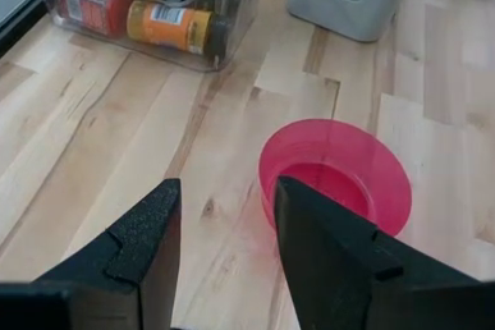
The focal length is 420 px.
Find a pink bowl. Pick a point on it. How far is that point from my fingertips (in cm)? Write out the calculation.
Where the fingertips would meet: at (230, 194), depth ≈ 11.0 cm
Pink bowl: at (320, 151), depth ≈ 37.1 cm
Forward = object depth − fingertip depth = 37.1 − 11.0 = 26.1 cm
Right of the fingertips ≈ 10.5 cm
Down from the fingertips ≈ 0.8 cm
Distance = √(forward² + right² + down²) = √(26.1² + 10.5² + 0.8²) = 28.1 cm
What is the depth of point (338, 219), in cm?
8.0
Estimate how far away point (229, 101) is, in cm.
43.2
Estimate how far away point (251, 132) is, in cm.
40.7
